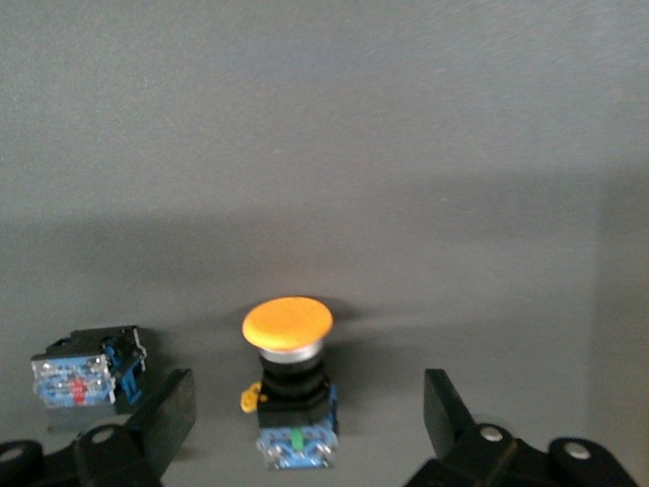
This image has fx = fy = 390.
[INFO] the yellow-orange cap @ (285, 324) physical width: 4 cm
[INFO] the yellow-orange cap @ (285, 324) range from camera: 17 cm
